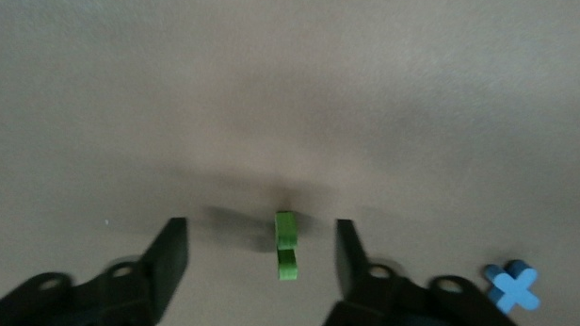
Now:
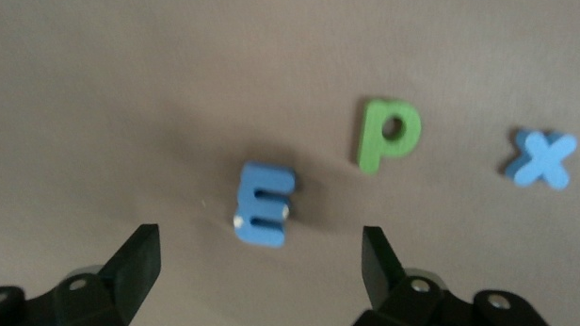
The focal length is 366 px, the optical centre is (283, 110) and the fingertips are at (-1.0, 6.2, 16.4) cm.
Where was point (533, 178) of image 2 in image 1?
[510, 306]
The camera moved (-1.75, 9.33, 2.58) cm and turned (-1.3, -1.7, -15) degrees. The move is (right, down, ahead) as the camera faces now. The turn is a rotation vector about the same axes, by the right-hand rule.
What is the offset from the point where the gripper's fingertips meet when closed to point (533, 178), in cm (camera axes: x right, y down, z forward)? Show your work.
In image 1: (510, 306)
Lens distortion: small
Corrected for the turn = (510, 306) rotated by (1.3, 1.7, 15) degrees = (464, 352)
Parallax in y = 352 - 178 = 174 px
Pixels from centre = 352 - 110 = 242 px
Depth = (focal length * move down - pixels from centre * move ahead) / parallax = (366 * 9.33 - 242 * 2.58) / 174 = (3414.78 - 624.36) / 174 = 2790.42 / 174 = 16.0 cm
Right of the camera: about 11.1 cm
Down from the camera: about 3.0 cm
From the fingertips = (right, down, depth) - fingertips = (11.1, 3.0, 16.0) - (-1.0, 6.2, 16.4) = (12.1, -3.2, -0.4) cm
Between the fingers? no
